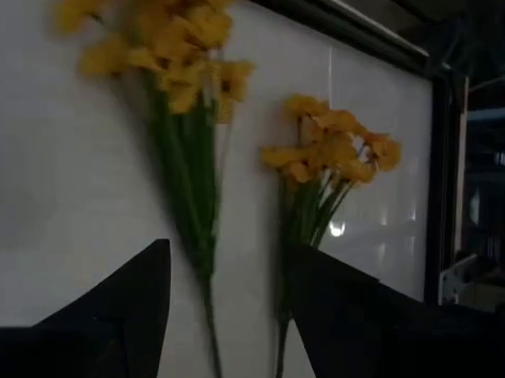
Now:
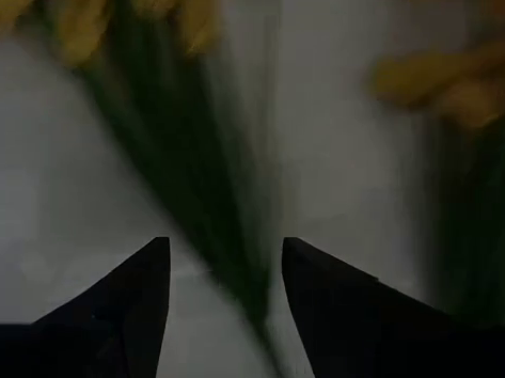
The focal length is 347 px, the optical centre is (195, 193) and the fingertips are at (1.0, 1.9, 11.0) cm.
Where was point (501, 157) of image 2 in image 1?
[306, 198]
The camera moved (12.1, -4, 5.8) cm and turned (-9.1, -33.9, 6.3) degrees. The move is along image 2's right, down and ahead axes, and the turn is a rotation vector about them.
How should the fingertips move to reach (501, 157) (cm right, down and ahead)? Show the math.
Match in image 1: (306, 198)
Lens distortion: small
Without the rotation = (306, 198) rotated by (9.1, 33.9, -6.3) degrees = (635, 93)
Disparity in x = 635 − 501 = 134 px
Pixels from centre = 635 − 195 = 440 px
Depth = (focal length × move right − pixels from centre × move ahead) ÷ disparity = (347 × 12.1 − 440 × 5.8) ÷ 134 = (4198.7 − 2552) ÷ 134 = 1646.7 ÷ 134 = 12.3 cm
Right of the camera ≈ 11.0 cm
Down from the camera ≈ -1.3 cm
Offset = (right, down, depth) − fingertips = (11.0, -1.3, 12.3) − (1.0, 1.9, 11.0) = (10.0, -3.2, 1.3) cm
Between the fingers? no
